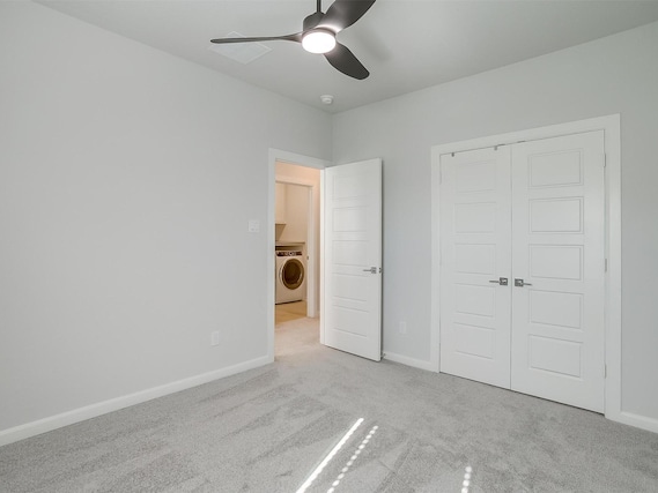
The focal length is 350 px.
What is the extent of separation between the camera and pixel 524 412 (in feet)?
8.07

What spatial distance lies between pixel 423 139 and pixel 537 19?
1226mm

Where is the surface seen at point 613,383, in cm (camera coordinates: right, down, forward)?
(192, 93, 240)

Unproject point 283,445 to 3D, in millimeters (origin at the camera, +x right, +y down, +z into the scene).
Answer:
(-262, 1153, 2008)

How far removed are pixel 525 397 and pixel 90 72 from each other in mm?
3891

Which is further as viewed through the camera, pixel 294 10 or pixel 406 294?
pixel 406 294

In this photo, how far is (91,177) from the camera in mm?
2290

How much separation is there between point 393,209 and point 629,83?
1.91m

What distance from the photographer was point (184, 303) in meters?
2.77

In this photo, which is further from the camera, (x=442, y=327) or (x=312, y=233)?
(x=312, y=233)

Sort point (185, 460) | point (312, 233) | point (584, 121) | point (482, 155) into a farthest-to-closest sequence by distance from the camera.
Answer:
point (312, 233)
point (482, 155)
point (584, 121)
point (185, 460)

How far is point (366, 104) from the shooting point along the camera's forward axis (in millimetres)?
3685

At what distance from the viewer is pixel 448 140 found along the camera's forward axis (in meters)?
3.16

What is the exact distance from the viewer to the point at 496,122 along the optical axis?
2.91 meters

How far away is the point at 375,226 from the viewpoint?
3.48 metres

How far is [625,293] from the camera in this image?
237 centimetres

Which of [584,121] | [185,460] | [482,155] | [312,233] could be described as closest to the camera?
[185,460]

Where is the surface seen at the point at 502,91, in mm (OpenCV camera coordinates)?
(1413, -1264, 2871)

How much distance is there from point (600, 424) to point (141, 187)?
11.6ft

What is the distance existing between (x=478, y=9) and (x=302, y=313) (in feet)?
15.2

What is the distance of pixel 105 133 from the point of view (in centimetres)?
235

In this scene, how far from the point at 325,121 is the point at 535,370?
3.13m

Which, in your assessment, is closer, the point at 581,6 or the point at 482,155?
the point at 581,6
